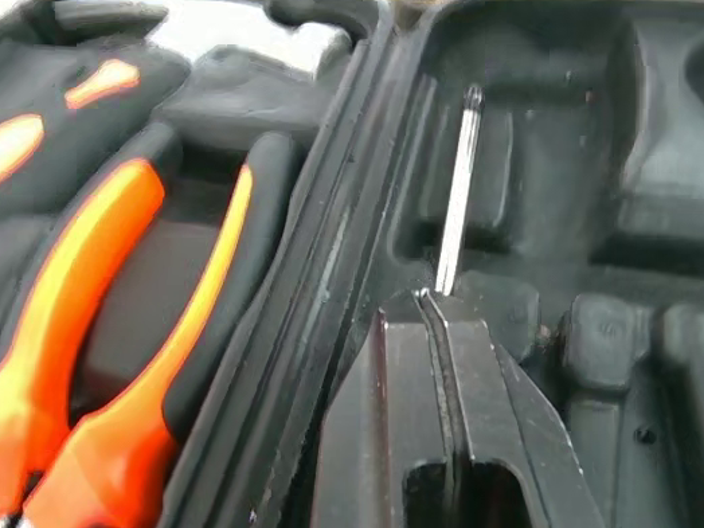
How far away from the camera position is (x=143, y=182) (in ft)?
0.463

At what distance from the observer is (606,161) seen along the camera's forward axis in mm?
141

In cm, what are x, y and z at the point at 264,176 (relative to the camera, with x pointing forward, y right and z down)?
(13.0, -2.1, -2.1)

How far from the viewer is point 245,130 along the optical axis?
15.0 centimetres

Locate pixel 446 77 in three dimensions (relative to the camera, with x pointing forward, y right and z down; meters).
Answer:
(0.164, 0.029, -0.057)

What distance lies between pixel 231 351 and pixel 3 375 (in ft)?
0.154

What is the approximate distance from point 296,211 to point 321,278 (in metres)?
0.019

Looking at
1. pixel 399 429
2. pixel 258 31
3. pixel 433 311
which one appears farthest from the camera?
pixel 258 31

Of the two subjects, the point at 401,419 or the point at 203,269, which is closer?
the point at 401,419

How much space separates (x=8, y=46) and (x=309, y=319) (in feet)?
0.514

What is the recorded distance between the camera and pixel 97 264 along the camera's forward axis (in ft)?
0.414

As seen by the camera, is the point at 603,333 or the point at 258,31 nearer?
the point at 603,333

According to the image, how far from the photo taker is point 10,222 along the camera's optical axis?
0.430 ft

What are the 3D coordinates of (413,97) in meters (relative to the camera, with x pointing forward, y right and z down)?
(0.147, 0.017, -0.046)

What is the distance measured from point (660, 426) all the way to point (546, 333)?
0.090ft

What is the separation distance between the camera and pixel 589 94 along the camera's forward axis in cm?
16.2

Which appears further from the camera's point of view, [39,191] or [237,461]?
[39,191]

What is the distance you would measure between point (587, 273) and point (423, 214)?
43 mm

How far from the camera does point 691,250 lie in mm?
120

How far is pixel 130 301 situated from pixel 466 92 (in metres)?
0.111

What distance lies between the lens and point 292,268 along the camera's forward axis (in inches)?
4.46

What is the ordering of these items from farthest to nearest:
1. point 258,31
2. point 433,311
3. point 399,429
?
point 258,31, point 433,311, point 399,429

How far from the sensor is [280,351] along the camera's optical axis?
103 millimetres
